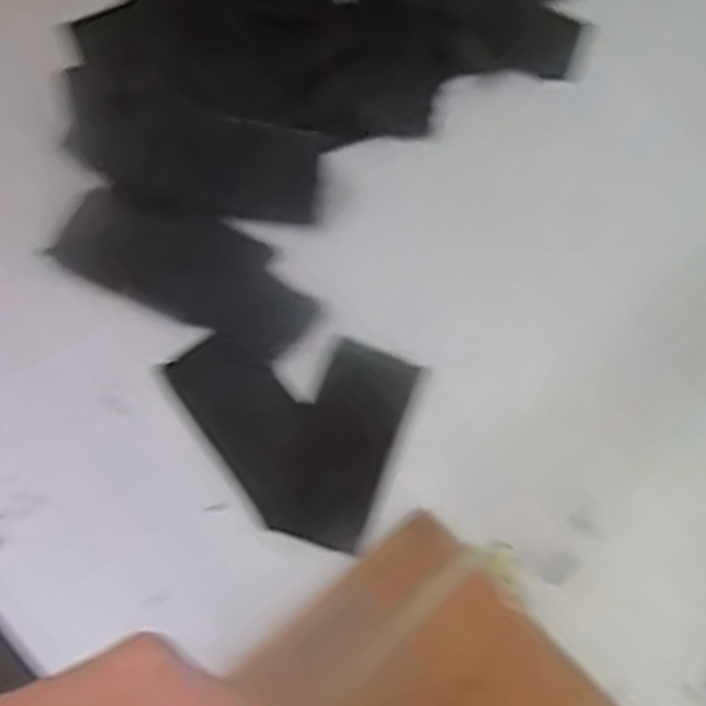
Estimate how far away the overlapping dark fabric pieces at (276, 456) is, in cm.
48.6
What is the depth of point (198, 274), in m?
0.51
